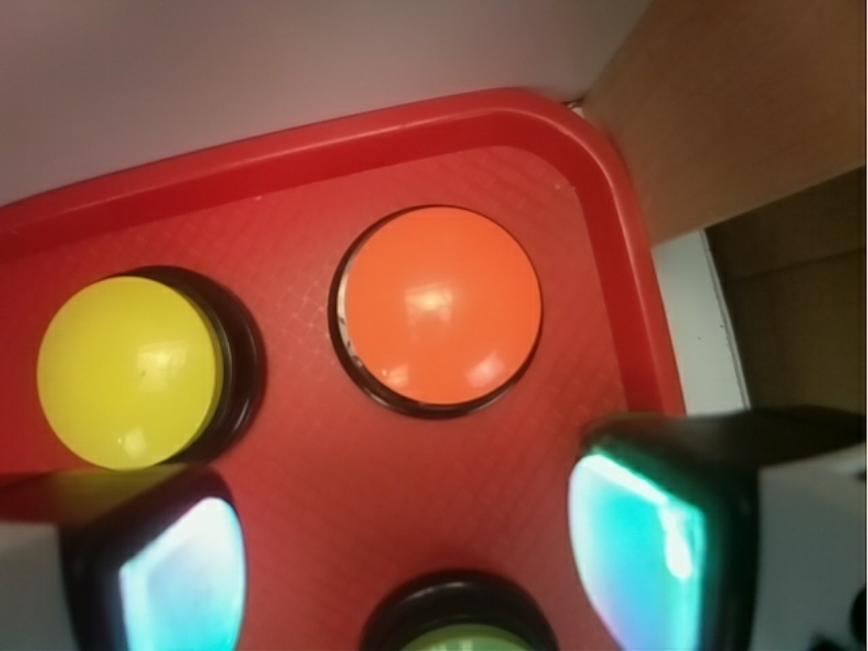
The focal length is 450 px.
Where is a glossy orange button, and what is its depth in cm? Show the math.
Pixel: (438, 305)
Edge pixels: (334, 309), (540, 309)
Size in pixels = 540 - 334 = 206 px
Real size ≈ 7.3 cm
Depth = focal length · real size / size in pixels = 450 · 7.3 / 206 = 15.9 cm
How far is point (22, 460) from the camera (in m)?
0.183
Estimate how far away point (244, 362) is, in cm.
17.5
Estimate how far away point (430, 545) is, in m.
0.189
